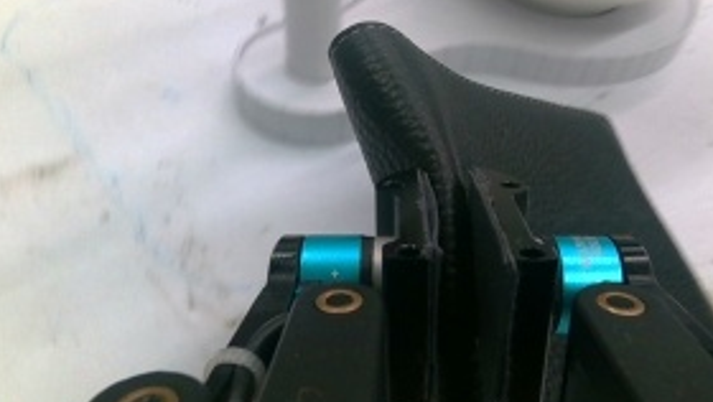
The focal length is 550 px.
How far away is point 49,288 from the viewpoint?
159 mm

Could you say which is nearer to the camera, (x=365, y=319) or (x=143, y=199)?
(x=365, y=319)

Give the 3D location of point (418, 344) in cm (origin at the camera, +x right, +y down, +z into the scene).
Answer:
(1.0, 2.2, 8.4)

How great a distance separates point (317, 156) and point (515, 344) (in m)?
0.127

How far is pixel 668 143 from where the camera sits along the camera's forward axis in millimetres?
215

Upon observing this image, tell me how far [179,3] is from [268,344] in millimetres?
214

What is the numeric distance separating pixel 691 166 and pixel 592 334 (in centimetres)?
17.8

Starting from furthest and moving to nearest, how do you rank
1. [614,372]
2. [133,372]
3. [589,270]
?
[133,372] → [589,270] → [614,372]

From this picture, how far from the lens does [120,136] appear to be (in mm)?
197

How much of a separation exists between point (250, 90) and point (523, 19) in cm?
12.5

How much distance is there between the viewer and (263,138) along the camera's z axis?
20.1 cm

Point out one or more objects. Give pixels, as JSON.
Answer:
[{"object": "wallet", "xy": [495, 146]}]

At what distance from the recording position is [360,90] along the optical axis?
12.4 centimetres

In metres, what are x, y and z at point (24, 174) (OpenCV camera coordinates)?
(-0.106, -0.008, 0.184)

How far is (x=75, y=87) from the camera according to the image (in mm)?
210

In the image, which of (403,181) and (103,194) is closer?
(403,181)

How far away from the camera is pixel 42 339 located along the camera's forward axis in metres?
0.150

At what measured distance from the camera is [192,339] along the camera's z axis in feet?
0.499
